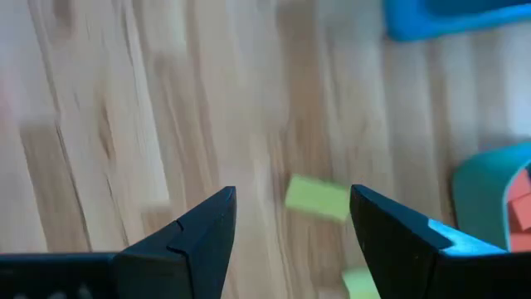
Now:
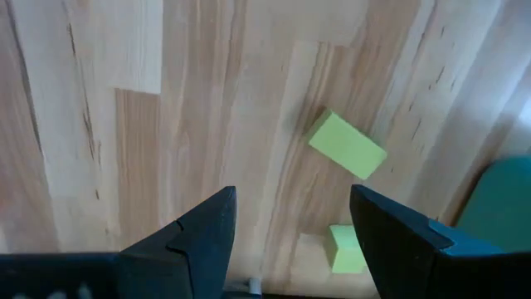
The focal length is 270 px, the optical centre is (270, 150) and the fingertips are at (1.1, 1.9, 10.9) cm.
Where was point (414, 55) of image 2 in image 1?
[337, 113]
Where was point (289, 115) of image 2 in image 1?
[266, 188]
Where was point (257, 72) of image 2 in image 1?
[231, 164]
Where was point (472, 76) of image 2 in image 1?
[390, 111]
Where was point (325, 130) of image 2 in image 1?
[293, 190]
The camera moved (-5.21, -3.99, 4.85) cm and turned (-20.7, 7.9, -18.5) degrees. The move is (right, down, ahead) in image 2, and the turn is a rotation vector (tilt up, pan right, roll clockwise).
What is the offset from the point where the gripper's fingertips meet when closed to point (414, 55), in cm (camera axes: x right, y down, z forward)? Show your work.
Same point in image 1: (337, 113)
Lens distortion: small
Without the rotation = (337, 113) rotated by (20.7, -7.9, 18.5) degrees = (329, 28)
Shift in x = 329 - 414 = -85 px
Pixels from centre = 329 - 270 = 59 px
Depth = (focal length * move right - pixels from centre * move ahead) / shift = (270 * (-5.21) - 59 * 4.85) / (-85) = (-1406.7 - 286.15) / (-85) = -1692.85 / (-85) = 19.9 cm
Right of the camera = (x - centre x) * depth / focal length = (414 - 270) * 19.9 / 270 = 10.6 cm
Down from the camera = (y - centre y) * depth / focal length = (55 - 150) * 19.9 / 270 = -7.0 cm
Offset = (right, down, depth) - fingertips = (10.6, -7.0, 19.9) - (1.1, 1.9, 10.9) = (9.5, -8.9, 9.0) cm
Between the fingers? no
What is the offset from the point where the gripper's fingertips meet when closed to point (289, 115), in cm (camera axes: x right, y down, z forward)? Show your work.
Same point in image 1: (266, 188)
Lens distortion: small
Without the rotation = (266, 188) rotated by (20.7, -7.9, 18.5) degrees = (232, 81)
Shift in x = 232 - 289 = -57 px
Pixels from centre = 232 - 270 = -38 px
Depth = (focal length * move right - pixels from centre * move ahead) / shift = (270 * (-5.21) - (-38) * 4.85) / (-57) = (-1406.7 - (-184.3)) / (-57) = -1222.4 / (-57) = 21.4 cm
Right of the camera = (x - centre x) * depth / focal length = (289 - 270) * 21.4 / 270 = 1.5 cm
Down from the camera = (y - centre y) * depth / focal length = (115 - 150) * 21.4 / 270 = -2.8 cm
Offset = (right, down, depth) - fingertips = (1.5, -2.8, 21.4) - (1.1, 1.9, 10.9) = (0.4, -4.7, 10.5) cm
Between the fingers? no
